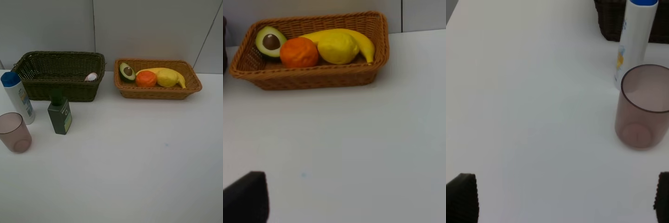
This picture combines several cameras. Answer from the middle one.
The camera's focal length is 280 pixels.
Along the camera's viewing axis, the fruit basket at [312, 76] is 0.506 m out.
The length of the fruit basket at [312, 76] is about 0.297 m.
